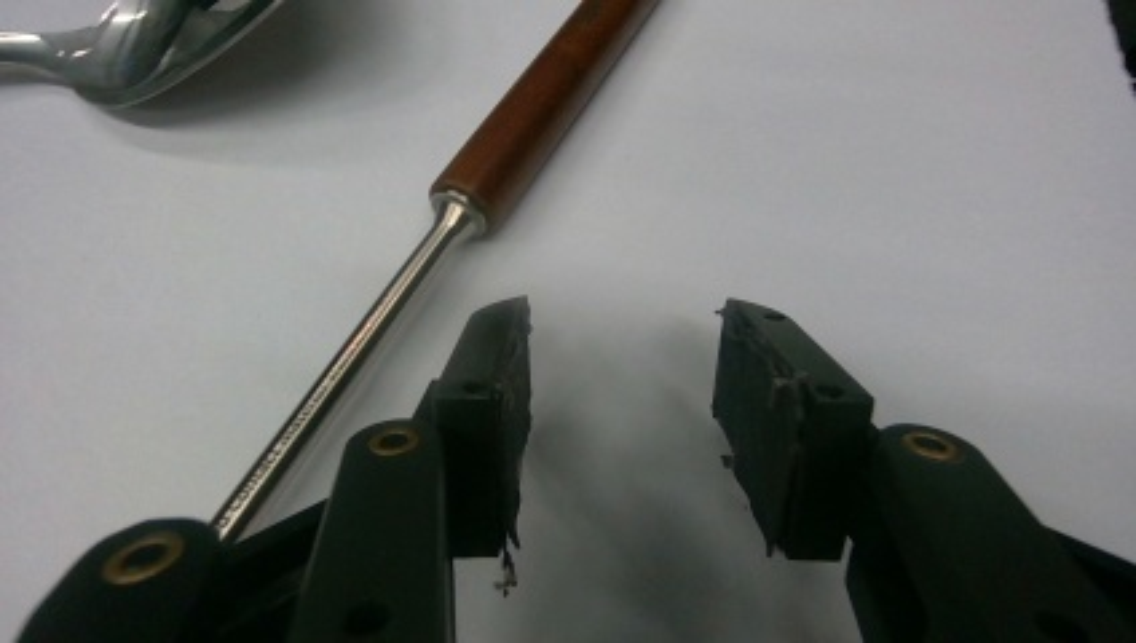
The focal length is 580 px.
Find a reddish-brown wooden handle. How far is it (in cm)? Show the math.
Position in the image: (486, 178)
Edges: (517, 81), (572, 119)
Size in the image = sqrt((572 - 517)^2 + (119 - 81)^2) = 67 px
Real size ≈ 1.9 cm
Distance from the camera = focal length * real size / size in the image = 580 * 1.9 / 67 = 16.4 cm
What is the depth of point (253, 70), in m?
0.20
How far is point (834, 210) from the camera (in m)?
0.17
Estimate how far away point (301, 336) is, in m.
0.15
